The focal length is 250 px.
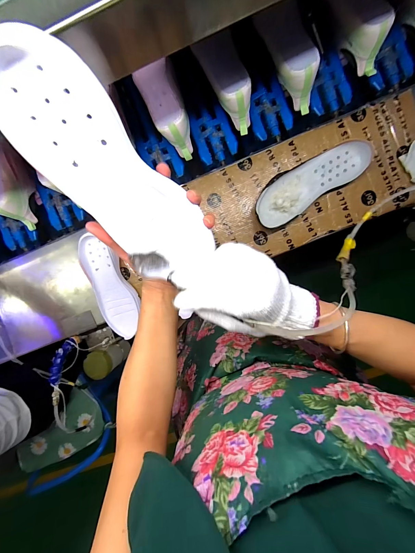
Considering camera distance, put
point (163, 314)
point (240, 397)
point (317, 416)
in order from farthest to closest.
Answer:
point (163, 314), point (240, 397), point (317, 416)

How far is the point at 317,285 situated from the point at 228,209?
33.4cm

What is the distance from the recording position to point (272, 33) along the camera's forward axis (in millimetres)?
497

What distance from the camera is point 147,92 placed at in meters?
0.521

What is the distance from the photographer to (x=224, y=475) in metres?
0.181

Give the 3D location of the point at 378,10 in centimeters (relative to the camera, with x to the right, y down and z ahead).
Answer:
(30.7, -47.7, 44.7)

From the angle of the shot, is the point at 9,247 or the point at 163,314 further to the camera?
the point at 9,247

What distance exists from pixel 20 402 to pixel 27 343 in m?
0.209

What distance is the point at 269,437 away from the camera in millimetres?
191

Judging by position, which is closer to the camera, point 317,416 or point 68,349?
point 317,416

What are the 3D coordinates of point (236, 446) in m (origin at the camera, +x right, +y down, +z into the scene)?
(0.023, 0.135, 0.198)

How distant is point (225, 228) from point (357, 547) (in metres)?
0.524

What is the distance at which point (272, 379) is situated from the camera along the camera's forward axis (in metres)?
0.278

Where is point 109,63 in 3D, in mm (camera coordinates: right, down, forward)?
(-209, -453, 530)

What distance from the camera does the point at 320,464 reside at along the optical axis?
16.4 cm

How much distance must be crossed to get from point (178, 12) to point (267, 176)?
1.204 feet

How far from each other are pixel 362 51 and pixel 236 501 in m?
0.735

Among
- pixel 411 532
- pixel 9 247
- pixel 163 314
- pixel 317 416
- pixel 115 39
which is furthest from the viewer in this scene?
pixel 9 247

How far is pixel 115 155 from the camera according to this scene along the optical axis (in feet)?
0.762

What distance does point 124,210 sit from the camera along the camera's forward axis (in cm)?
27.1

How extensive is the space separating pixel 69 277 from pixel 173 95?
47.9 centimetres

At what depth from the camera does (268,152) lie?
1.830 feet

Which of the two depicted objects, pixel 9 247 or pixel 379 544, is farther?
pixel 9 247
